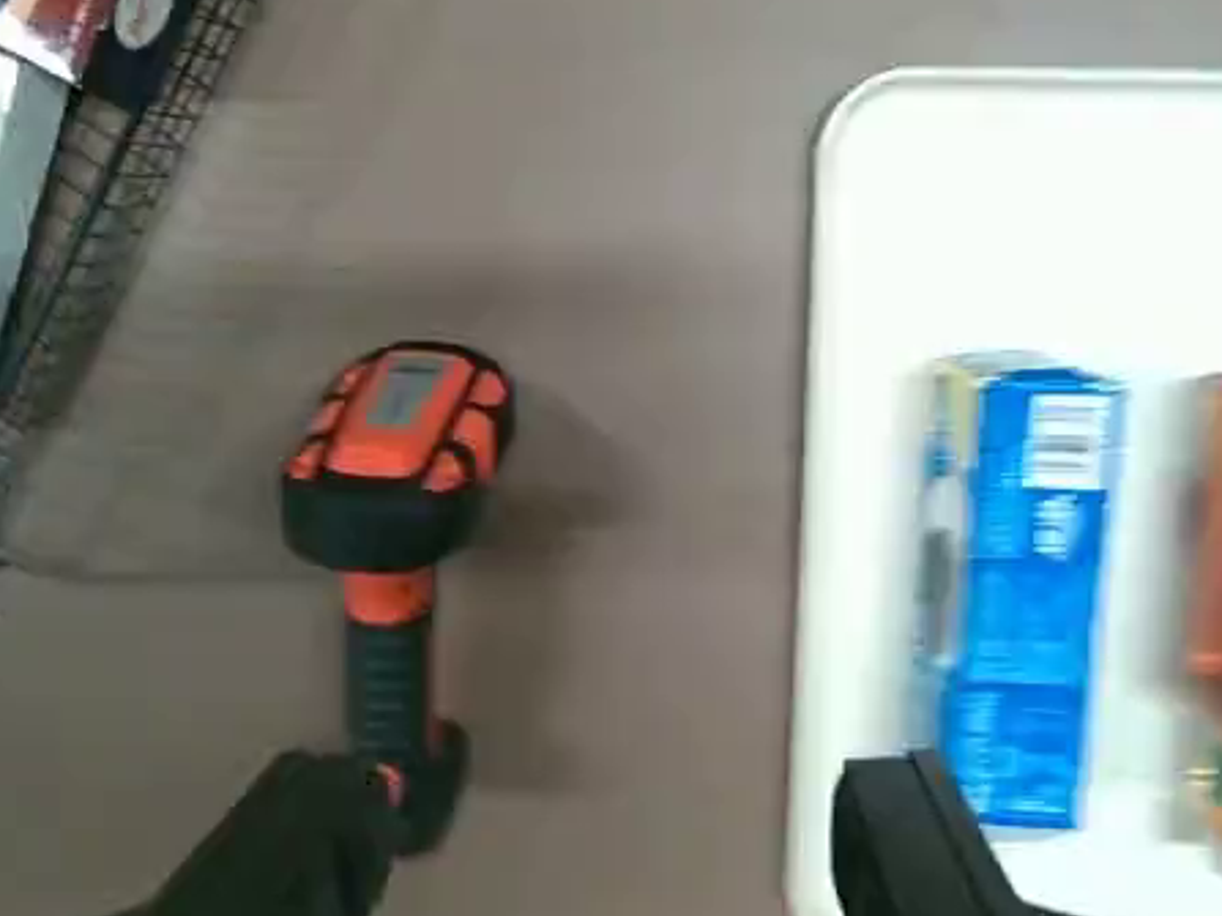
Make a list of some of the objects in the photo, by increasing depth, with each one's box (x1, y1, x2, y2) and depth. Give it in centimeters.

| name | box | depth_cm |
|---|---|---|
| orange black cordless drill | [282, 342, 514, 853] | 36.1 |
| blue cardboard box | [916, 355, 1124, 829] | 37.7 |

